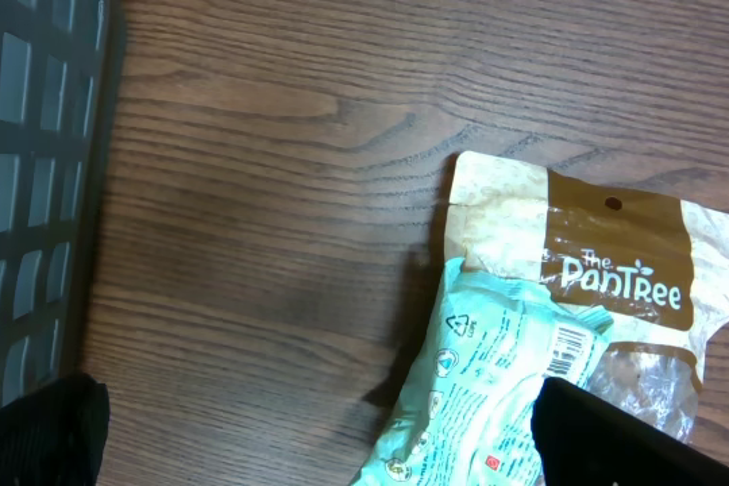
Q1. If the picture stays fixed, which way must the frame move to put the pale green packet at <505, 342> in the centre, left or right?
A1. Right.

Q2. If the camera had to face away from the brown Pantree pouch, which way would it rotate, left or right?
A2. Left.

Q3. Seen from the camera, in which direction would pushing the pale green packet at <505, 342> sideways first bring it nearer to the brown Pantree pouch: left or right?
A3. Right.

